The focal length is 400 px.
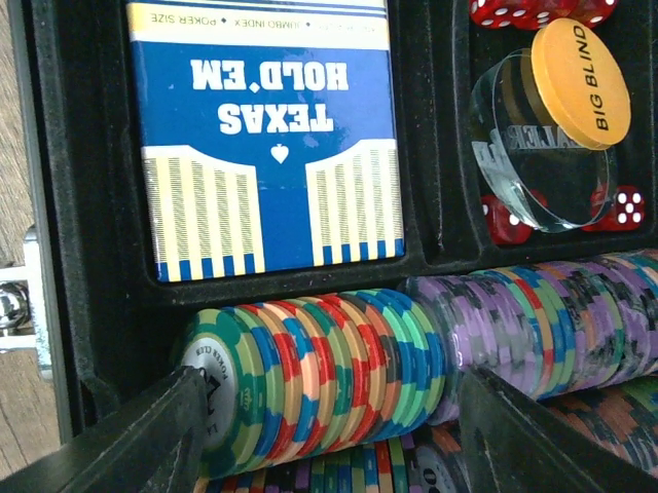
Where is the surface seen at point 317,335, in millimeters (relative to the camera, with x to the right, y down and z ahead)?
(-2, 21, 96)

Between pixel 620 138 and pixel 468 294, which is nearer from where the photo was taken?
pixel 468 294

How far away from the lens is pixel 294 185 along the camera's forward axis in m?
0.10

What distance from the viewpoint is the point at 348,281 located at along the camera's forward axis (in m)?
0.11

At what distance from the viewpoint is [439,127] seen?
0.13m

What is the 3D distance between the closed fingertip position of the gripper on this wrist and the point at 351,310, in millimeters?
20

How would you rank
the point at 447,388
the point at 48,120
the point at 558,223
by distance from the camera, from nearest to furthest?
the point at 48,120 → the point at 447,388 → the point at 558,223

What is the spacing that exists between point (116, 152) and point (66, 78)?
0.02m

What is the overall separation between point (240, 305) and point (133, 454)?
4.6cm

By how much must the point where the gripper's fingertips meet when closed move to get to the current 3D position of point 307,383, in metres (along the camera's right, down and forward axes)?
(-0.006, -0.003, -0.004)

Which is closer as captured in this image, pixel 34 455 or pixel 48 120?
pixel 48 120

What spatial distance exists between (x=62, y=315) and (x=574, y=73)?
16.5 cm

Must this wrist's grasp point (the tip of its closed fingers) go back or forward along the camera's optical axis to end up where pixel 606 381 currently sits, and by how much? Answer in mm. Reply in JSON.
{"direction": "forward", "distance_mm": 21}

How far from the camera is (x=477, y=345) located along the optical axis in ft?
0.32

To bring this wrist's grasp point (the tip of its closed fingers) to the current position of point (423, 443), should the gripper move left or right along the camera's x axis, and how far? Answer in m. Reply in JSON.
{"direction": "right", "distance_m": 0.025}

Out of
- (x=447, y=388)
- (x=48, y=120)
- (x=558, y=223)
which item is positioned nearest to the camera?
(x=48, y=120)

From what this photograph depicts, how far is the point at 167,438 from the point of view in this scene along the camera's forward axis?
0.07m

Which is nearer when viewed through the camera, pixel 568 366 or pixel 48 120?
pixel 48 120

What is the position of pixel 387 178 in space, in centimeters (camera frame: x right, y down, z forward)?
(1.7, -1.9, 11.1)

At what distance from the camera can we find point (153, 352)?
0.10 m

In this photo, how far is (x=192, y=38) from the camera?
9.5 centimetres

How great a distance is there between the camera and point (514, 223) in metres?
0.13

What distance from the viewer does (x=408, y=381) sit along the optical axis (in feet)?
0.32

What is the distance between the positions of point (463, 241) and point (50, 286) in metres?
0.11

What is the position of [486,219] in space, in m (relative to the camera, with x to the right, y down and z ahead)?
(0.052, -0.009, 0.129)

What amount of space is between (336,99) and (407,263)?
0.162ft

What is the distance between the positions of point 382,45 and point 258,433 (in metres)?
0.10
